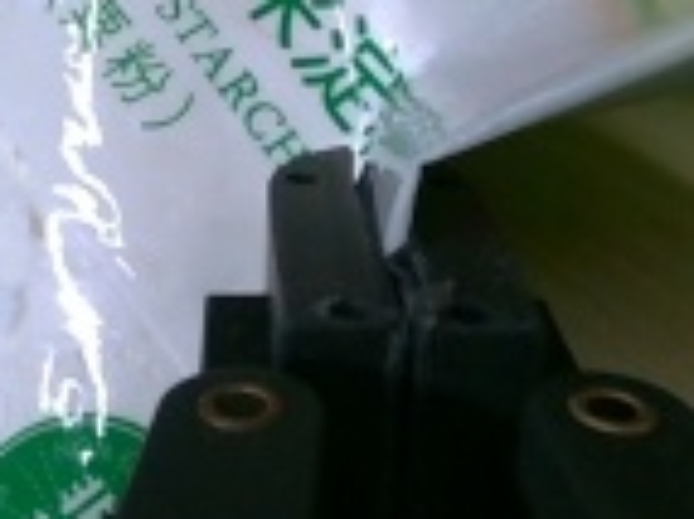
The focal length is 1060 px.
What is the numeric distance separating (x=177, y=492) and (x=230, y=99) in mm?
46

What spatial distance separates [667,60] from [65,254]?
0.175ft

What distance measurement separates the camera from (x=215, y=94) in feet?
0.318

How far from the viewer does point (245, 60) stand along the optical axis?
97mm

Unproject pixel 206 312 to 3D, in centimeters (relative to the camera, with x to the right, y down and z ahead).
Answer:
(-1.1, 0.4, 8.5)

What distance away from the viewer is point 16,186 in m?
0.097

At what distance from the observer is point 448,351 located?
74 millimetres

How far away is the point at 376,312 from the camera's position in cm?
7.5

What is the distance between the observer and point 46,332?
91mm

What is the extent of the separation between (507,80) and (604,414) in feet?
0.102

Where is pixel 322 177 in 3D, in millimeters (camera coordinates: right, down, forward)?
(-2, -7, 92)

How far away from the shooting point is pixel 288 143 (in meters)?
0.096

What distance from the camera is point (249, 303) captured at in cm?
8.5

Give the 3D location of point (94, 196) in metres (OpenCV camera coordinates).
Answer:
(-0.023, -0.006, 0.095)

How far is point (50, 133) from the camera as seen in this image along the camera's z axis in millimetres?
98
